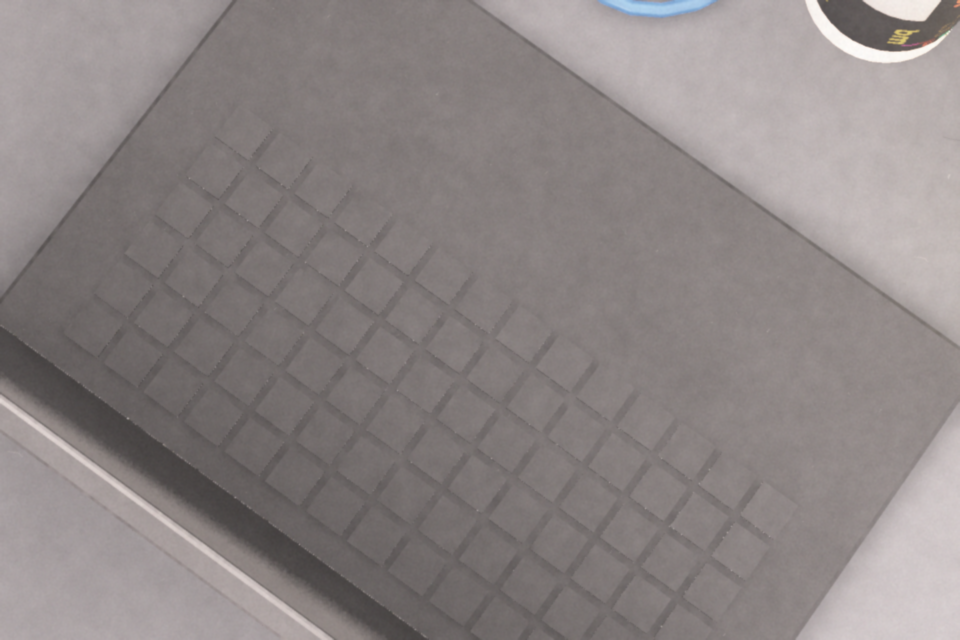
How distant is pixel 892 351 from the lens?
849 millimetres

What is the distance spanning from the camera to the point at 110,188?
0.847 m

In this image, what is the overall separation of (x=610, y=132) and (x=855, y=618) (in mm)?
209

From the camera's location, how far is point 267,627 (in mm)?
633

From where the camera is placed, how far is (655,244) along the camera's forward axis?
33.55 inches

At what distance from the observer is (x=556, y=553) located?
83.0cm

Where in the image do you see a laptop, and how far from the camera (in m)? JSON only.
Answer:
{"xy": [457, 348], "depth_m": 0.841}

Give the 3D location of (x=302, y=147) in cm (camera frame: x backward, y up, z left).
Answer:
(-85.3, 6.6, 6.8)

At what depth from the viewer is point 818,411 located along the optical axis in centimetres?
84.4

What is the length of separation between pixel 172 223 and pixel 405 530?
14.7 centimetres

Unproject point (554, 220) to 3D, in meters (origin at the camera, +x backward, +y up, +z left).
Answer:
(-0.852, 0.038, -0.029)

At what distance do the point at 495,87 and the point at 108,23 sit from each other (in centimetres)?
15.5

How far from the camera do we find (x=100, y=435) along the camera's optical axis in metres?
0.717

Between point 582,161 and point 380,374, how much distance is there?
4.49 inches

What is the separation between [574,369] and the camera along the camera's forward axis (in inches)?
33.15
